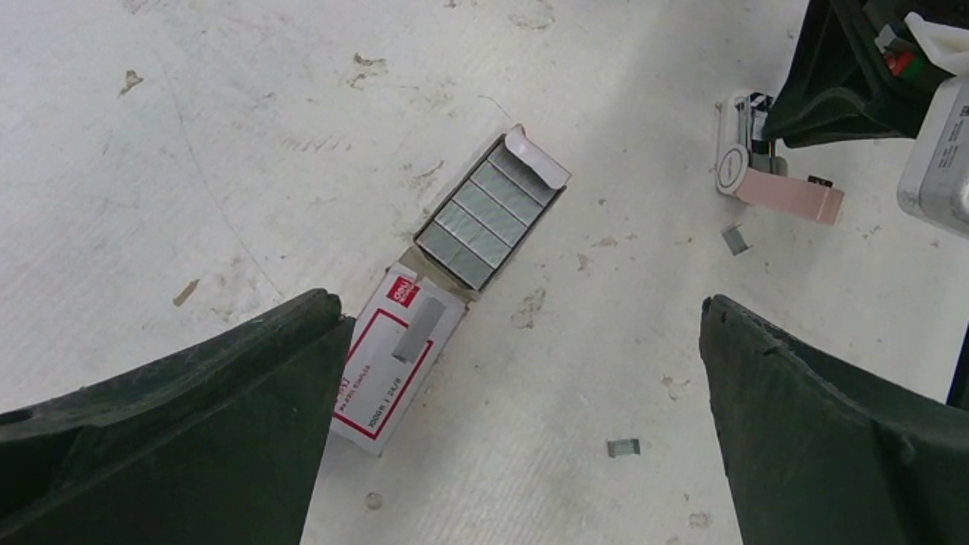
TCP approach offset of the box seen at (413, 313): 5.2cm
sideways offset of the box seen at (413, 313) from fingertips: left: 4.6cm
